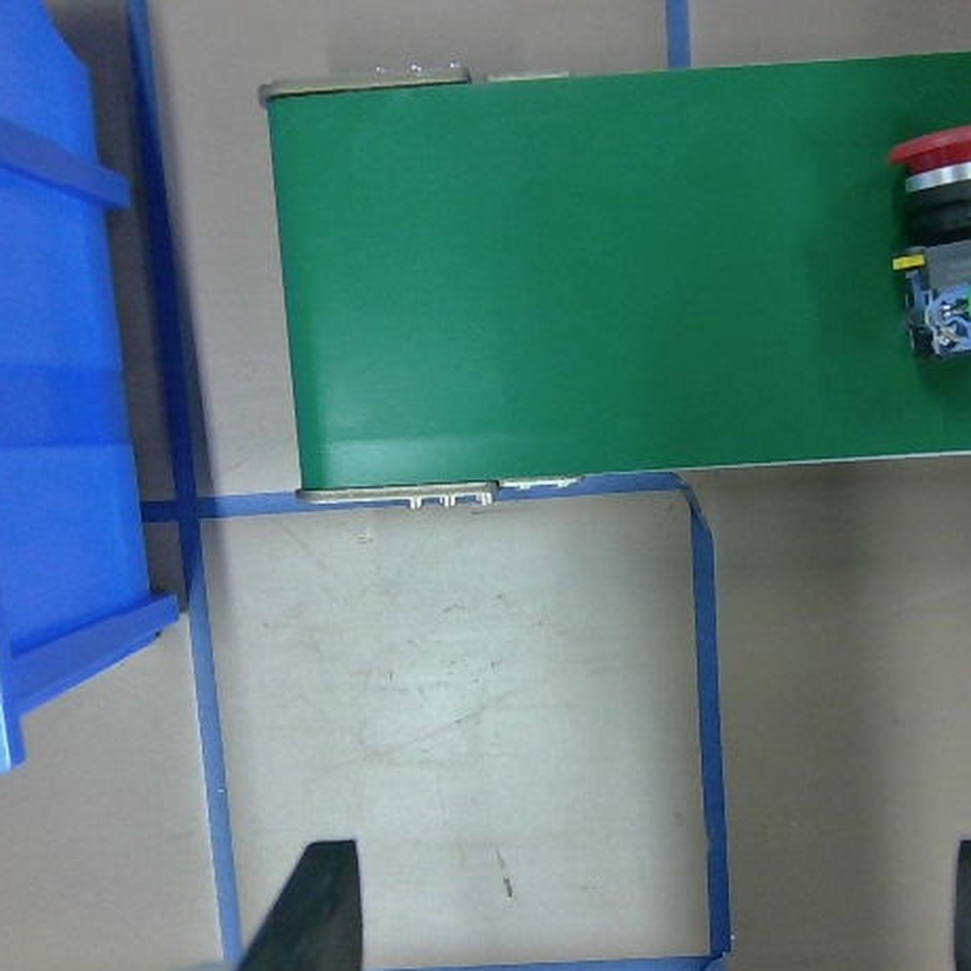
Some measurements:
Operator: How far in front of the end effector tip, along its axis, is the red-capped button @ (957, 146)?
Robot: Estimated 21.6 centimeters.
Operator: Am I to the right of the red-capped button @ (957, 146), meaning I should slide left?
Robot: no
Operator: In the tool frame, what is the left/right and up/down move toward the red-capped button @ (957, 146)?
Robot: It's 11.9 centimeters to the right and 16.6 centimeters up in the gripper's frame.
